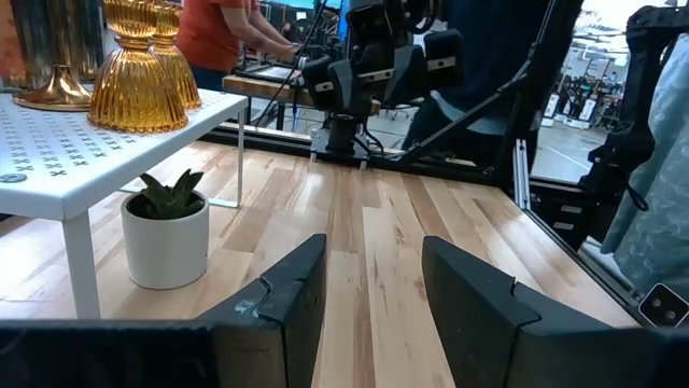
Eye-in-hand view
<question>Is the Euclidean distance from the gripper fingertips to the potted plant at most 700 millimetres?</question>
<answer>Yep</answer>
<question>If the amber holder at (137, 106) moves right, does it get farther from the gripper?</question>
<answer>Nope</answer>
<question>In the image, is the white pot at (166, 243) down or up with respect to the amber holder at (137, 106)?</question>
<answer>Down</answer>
<question>Which lateral direction should the white pot at (166, 243) be displaced in so that it is horizontally centred in the frame, the camera remaining stationary?</question>
<answer>Right</answer>
<question>Advancing 75 millimetres: do the gripper fingertips pass the amber holder at (137, 106)?</question>
<answer>Nope</answer>
<question>Is advancing the gripper 300 millimetres too little to take its fingertips up to the white pot at (166, 243)?</question>
<answer>Nope</answer>
